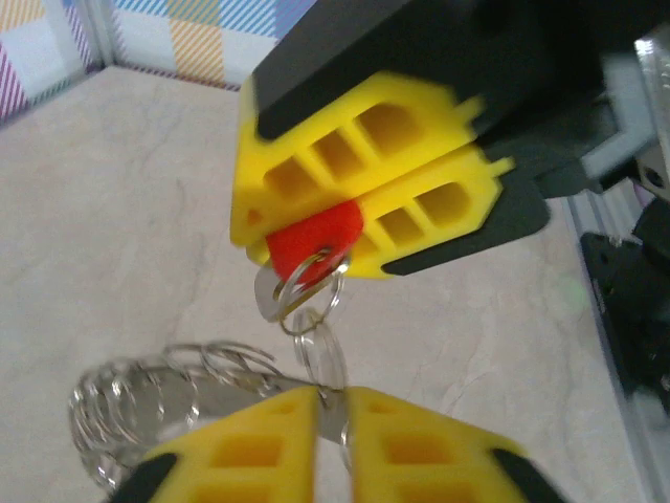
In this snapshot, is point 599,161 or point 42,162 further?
point 42,162

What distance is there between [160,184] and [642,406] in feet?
1.68

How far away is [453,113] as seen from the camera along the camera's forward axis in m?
0.07

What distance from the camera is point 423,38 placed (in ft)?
0.20

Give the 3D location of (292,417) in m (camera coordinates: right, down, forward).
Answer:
(-0.007, 0.030, 0.075)

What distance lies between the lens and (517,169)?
0.08 meters

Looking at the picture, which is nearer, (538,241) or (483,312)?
(483,312)

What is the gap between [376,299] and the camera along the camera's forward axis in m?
0.38

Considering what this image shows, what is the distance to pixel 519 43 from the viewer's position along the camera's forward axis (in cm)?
6.3

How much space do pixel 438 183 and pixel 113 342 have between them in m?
0.32

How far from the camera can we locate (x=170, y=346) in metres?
0.33

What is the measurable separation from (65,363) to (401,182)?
32.7 cm

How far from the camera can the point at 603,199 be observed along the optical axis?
538 mm

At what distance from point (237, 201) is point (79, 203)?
0.42 m

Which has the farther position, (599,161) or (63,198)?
(63,198)

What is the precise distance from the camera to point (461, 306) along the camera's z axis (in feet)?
1.27

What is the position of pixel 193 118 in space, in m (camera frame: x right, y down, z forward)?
(-0.191, -0.188, 0.577)
